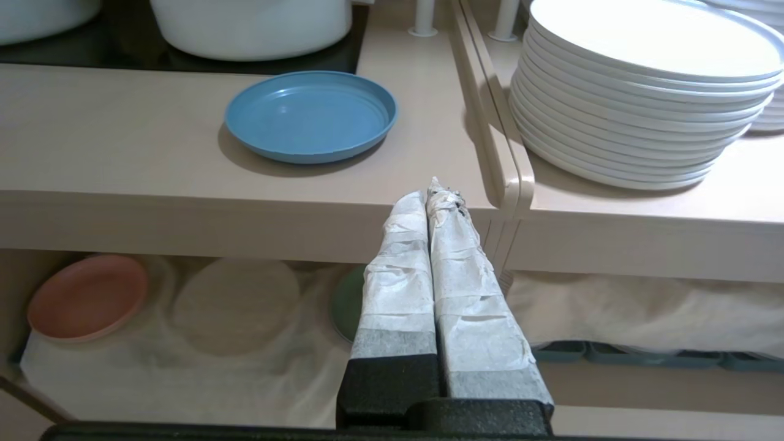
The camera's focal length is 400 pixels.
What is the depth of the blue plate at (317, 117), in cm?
44.2
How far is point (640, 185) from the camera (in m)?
0.386
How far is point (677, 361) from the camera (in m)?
0.790
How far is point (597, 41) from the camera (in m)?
0.347
